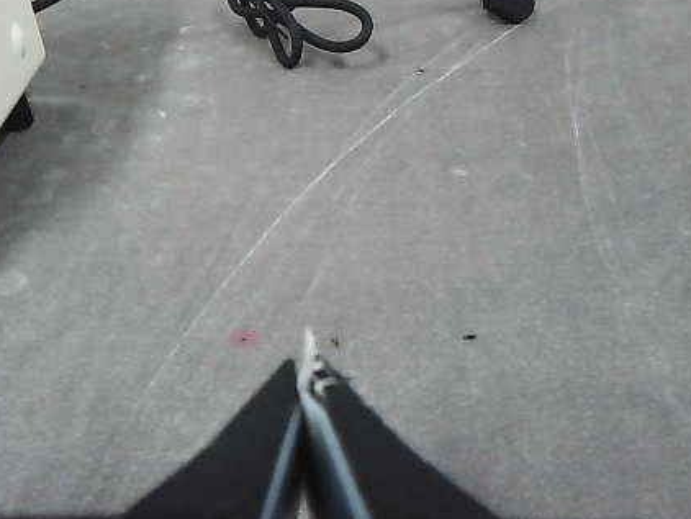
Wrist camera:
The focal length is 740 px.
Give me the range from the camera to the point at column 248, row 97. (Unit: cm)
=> 42.6 centimeters.
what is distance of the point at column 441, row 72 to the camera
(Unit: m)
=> 0.435 meters.
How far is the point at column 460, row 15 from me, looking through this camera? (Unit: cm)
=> 49.7 centimeters.
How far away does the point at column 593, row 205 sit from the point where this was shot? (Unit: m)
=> 0.323 meters.
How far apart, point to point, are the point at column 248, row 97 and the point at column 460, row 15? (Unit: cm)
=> 16.7 centimeters.
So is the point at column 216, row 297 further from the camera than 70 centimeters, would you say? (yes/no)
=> No.
